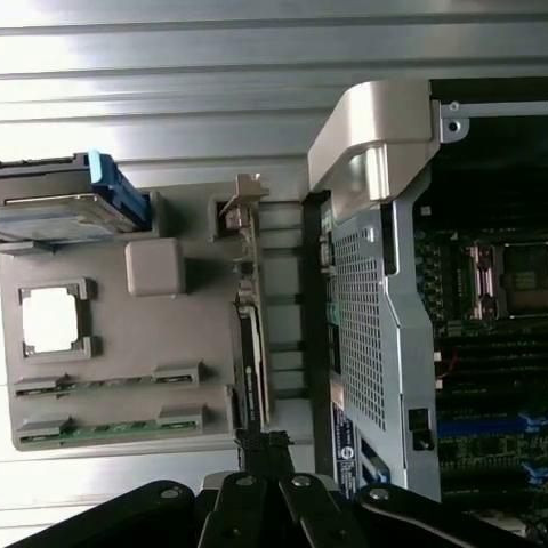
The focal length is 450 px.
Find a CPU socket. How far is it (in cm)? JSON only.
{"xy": [524, 279], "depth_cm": 36.5}
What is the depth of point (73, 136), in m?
0.381
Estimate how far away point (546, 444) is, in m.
0.365
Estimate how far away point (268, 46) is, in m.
0.388
